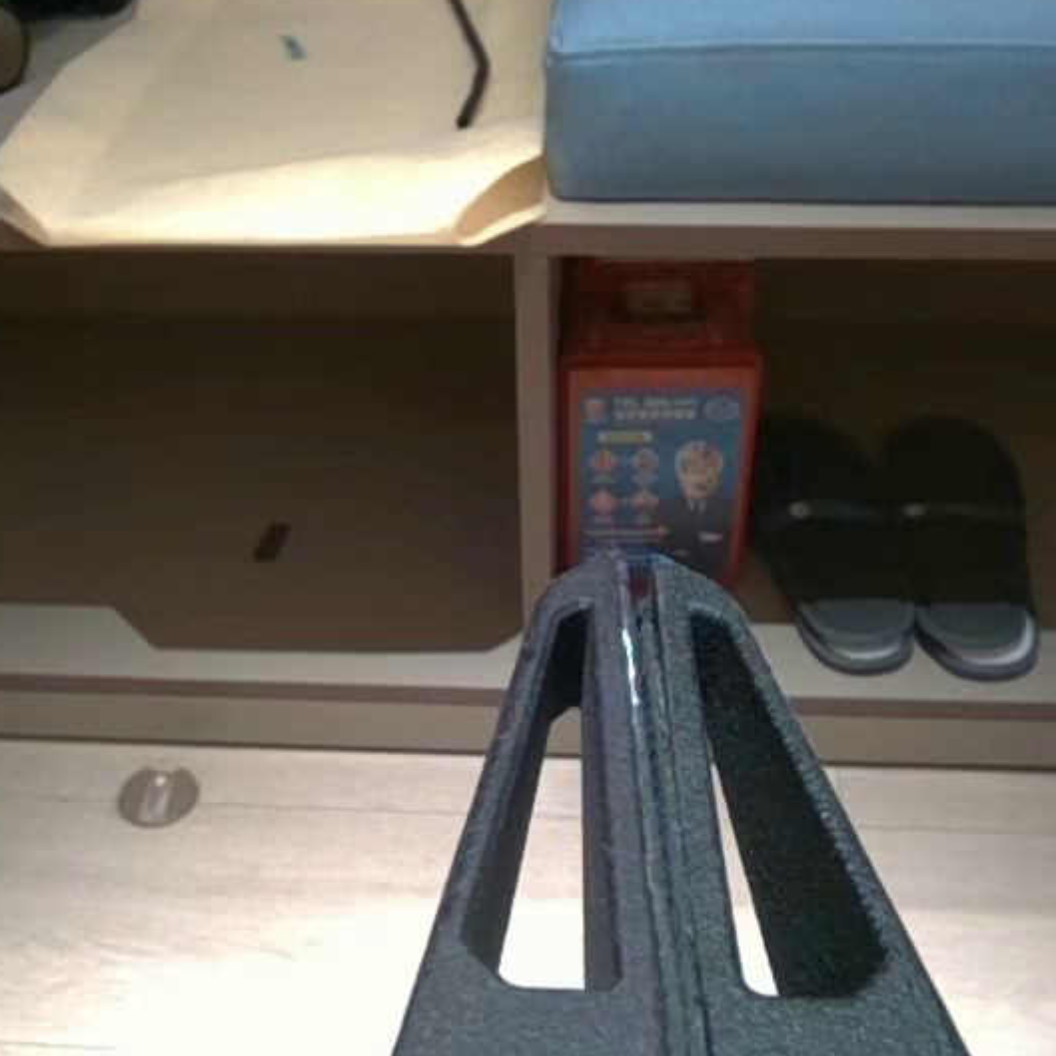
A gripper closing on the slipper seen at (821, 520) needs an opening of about 10.1 centimeters.
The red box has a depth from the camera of 87.3 centimeters.
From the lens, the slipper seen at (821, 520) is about 99.7 centimeters away.
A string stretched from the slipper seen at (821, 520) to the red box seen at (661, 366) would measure 20.4 centimeters.
